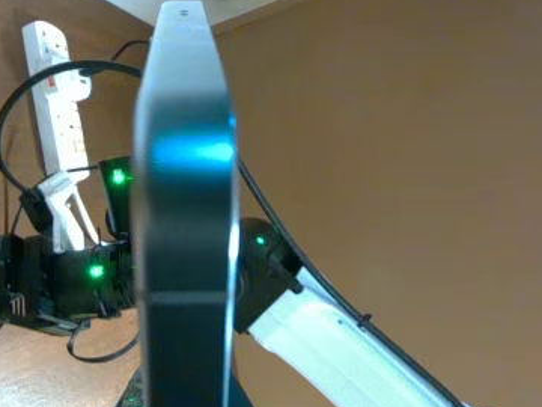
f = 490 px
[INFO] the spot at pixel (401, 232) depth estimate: 936 mm
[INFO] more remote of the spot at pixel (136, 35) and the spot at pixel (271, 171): the spot at pixel (271, 171)
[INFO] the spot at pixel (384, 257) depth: 943 mm
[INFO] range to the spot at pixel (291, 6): 990 mm
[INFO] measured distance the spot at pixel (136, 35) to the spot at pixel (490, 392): 879 mm
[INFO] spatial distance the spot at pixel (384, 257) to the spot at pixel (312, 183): 192 mm
